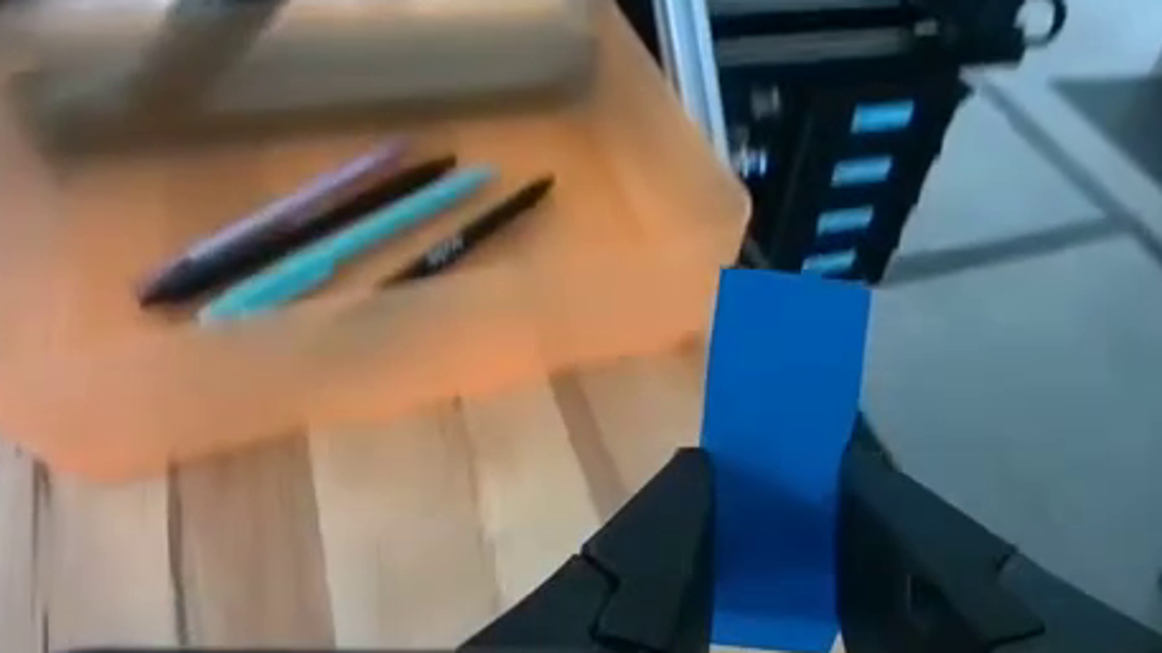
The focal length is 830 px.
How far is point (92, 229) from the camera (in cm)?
33.7
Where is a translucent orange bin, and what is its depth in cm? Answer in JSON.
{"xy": [125, 390], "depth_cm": 24.4}
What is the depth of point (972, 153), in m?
2.078
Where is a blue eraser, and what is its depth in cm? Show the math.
Location: (792, 316)
Edge pixels: (758, 646), (794, 276)
Apparent size = √((794 - 758)² + (646 - 276)²) = 372 px
Physical size ≈ 4.5 cm
Depth = focal length × physical size / apparent size = 830 × 4.5 / 372 = 10.0 cm
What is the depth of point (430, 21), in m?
0.383
